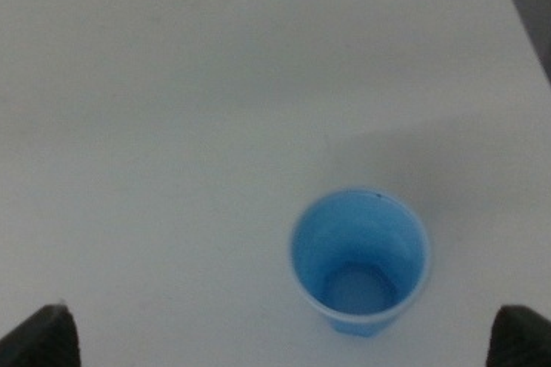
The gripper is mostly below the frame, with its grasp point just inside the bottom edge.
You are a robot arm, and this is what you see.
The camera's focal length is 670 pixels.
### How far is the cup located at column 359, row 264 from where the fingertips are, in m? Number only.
0.290

